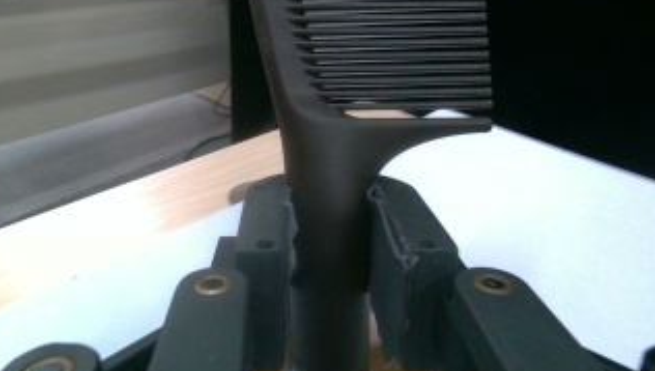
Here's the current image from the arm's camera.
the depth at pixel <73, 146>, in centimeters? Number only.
152.0

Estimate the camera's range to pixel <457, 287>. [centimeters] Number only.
7.1

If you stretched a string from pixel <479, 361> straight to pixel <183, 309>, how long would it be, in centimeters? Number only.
4.1

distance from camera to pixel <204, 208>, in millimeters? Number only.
335

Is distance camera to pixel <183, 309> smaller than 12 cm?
Yep

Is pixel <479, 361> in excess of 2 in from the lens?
Yep

